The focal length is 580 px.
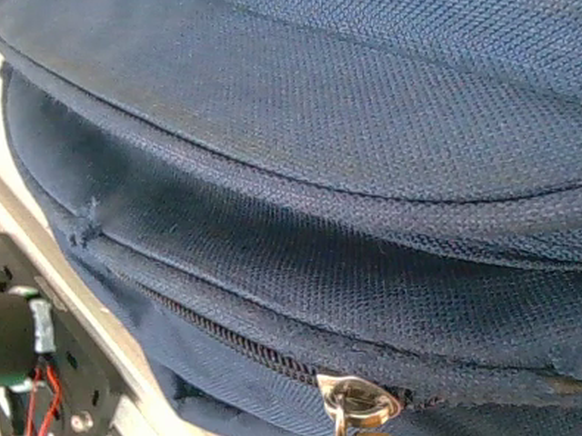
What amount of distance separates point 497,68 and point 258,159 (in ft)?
0.15

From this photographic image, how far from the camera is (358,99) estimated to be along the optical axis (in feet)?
0.35

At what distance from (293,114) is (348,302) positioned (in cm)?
3.8

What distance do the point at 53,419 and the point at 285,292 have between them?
332 millimetres

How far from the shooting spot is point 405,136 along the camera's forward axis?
99 mm

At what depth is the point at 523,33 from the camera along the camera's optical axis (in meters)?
0.09

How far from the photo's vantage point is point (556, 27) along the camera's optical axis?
89 millimetres

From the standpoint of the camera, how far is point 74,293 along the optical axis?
0.39 metres

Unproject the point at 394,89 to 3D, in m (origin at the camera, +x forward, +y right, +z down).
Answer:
(0.105, 0.019, -0.023)

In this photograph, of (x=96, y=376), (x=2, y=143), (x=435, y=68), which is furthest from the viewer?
(x=2, y=143)

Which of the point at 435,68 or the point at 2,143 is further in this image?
the point at 2,143

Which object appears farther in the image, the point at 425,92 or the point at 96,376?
the point at 96,376

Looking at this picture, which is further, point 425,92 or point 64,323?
point 64,323

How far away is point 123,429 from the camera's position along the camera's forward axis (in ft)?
1.13

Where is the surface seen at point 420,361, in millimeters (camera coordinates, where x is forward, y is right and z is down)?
(89, 21, 23)

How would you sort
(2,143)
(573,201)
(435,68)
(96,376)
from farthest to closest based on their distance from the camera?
(2,143) > (96,376) > (435,68) > (573,201)

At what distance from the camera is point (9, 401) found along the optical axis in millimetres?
437

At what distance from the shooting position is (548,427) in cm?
10.7

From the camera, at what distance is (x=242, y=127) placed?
0.12 meters

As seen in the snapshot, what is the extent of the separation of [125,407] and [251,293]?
274 millimetres

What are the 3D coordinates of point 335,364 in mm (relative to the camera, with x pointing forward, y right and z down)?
(92, 7, 24)

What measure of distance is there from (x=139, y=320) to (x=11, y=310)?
0.24 meters

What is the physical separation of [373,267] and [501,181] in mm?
26
